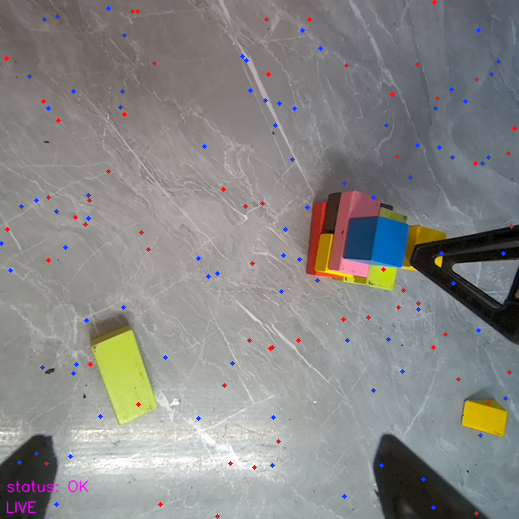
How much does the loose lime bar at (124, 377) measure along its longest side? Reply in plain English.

Looks like 0.063 m.

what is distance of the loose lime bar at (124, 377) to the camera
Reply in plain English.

Around 0.241 m.

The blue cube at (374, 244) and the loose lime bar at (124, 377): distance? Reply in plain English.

0.198 m

